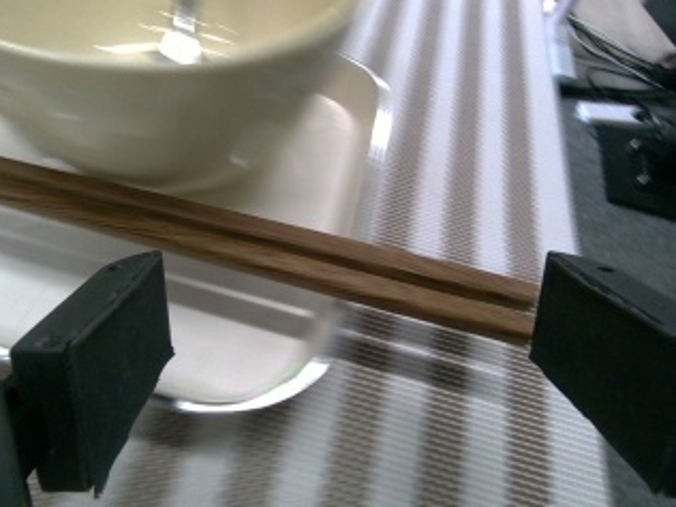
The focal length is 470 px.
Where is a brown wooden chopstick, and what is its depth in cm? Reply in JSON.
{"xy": [448, 294], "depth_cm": 12.4}
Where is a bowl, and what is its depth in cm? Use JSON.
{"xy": [161, 125], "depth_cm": 10.6}
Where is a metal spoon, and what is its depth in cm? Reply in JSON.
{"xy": [178, 43], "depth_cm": 15.8}
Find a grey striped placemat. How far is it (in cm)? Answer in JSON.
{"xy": [435, 424], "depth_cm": 12.5}
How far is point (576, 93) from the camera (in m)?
1.426
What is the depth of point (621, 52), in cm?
154.5
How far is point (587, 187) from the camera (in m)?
1.181
